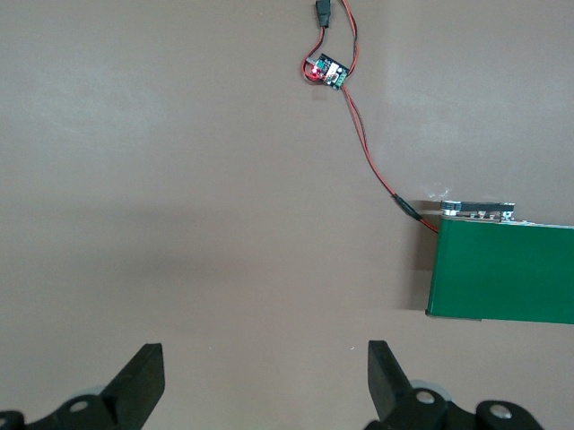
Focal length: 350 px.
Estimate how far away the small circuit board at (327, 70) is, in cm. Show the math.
True span: about 6.4 cm
Endpoints: (307, 60), (344, 80)
Span in pixels = sqrt((344 - 307)^2 + (80 - 60)^2) = 42 px
Distance = focal length * true span / span in pixels = 350 * 6.4 / 42 = 53.3 cm
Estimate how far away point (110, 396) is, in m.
0.11
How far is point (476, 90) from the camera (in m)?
0.53
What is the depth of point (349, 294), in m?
0.59
